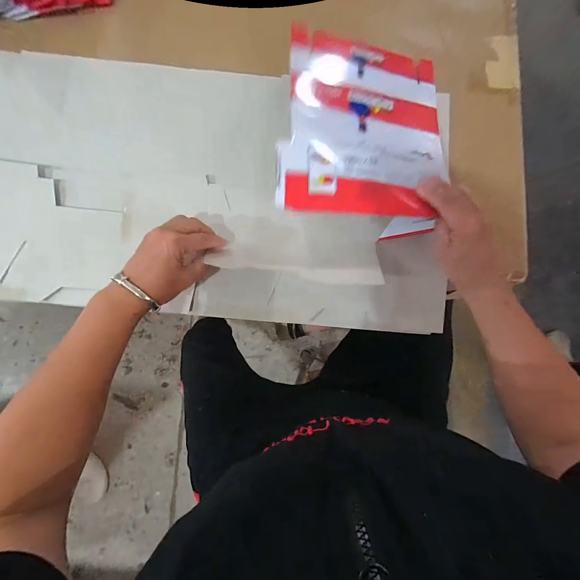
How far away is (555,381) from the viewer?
0.965 feet

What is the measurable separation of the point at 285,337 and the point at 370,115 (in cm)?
53.6

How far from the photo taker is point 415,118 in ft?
1.397

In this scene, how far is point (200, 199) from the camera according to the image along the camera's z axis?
41.1cm

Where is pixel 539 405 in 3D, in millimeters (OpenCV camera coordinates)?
(252, 116, 291)

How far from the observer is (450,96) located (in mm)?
453

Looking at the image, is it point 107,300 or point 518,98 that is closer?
point 107,300

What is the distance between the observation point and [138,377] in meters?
1.041

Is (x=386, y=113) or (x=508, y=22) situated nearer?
(x=386, y=113)

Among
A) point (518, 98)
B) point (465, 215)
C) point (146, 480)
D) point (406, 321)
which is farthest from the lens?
point (146, 480)

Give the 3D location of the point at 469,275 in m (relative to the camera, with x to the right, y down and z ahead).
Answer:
(0.218, -0.017, 0.350)

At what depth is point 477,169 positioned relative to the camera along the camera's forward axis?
1.431ft

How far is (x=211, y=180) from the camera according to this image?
41.7cm

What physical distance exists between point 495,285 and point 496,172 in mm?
210

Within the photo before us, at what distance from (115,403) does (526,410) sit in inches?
45.60

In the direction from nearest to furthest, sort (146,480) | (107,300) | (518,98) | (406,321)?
(107,300) < (406,321) < (518,98) < (146,480)

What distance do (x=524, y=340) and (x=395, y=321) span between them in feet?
0.460

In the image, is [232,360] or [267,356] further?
[267,356]

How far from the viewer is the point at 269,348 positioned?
1.070 metres

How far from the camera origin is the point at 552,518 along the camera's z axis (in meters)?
0.243

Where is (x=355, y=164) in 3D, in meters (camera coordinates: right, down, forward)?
(0.084, -0.161, 0.369)

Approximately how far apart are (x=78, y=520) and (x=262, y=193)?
1.274 m

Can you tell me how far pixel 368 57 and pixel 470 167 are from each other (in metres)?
0.227
